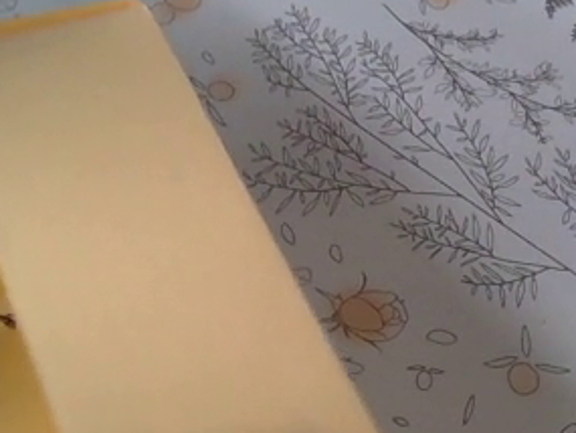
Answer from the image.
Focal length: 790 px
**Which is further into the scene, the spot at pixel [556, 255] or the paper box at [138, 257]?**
the spot at pixel [556, 255]

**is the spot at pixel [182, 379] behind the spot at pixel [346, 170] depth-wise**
no

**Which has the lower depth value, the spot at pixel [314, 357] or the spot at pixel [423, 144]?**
the spot at pixel [314, 357]

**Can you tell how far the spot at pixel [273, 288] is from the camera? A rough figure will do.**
approximately 12 centimetres

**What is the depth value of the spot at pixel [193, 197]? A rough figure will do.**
approximately 13 centimetres

